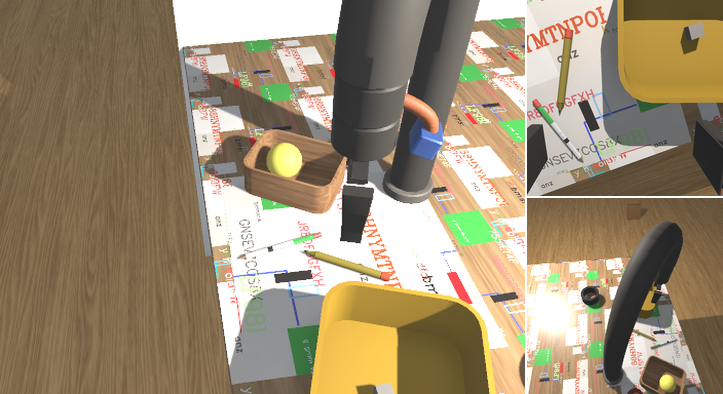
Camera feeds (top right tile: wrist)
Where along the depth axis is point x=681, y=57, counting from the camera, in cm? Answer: Close to 31.6 cm.
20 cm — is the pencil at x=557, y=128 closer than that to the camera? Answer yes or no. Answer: No.
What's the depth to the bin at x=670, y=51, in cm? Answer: Looks like 31.3 cm.
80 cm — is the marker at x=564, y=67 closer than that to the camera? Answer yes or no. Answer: Yes.
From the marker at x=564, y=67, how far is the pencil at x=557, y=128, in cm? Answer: They're about 11.3 cm apart.
